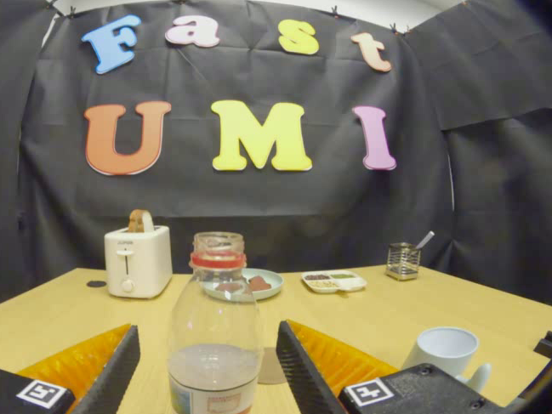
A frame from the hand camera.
Prompt: Please determine how far apart the coaster at [270, 366] and the small divided dish at [333, 281] are.
(A) 21.1 cm
(B) 39.5 cm
Response: (B)

Prompt: please estimate depth for pixel [149, 337]
(A) 8.4 cm
(B) 33.8 cm
(C) 16.8 cm
Response: (B)

Prompt: How far into the scene is the small divided dish at [333, 281], counting from the camera?
(A) 43.4 cm
(B) 18.6 cm
(C) 28.4 cm
(D) 66.2 cm
Response: (D)

Prompt: So how far away from us is pixel [231, 127] in this picture?
(A) 93.0 cm
(B) 64.5 cm
Response: (A)

Prompt: Estimate the distance from the camera to the coaster at [270, 366].
(A) 29.4 cm
(B) 55.2 cm
Response: (A)

Prompt: Is the toaster at [138, 260] more remote from the camera than pixel [366, 279]?
(A) Yes
(B) No
Response: (B)

Prompt: The table at [12, 337] and the bottle at [214, 345]: which one is nearer to the camera?
(A) the bottle
(B) the table
Response: (A)

Prompt: how far away is pixel [344, 56] from the camera in this shot
(A) 109.5 cm
(B) 234.6 cm
Response: (A)

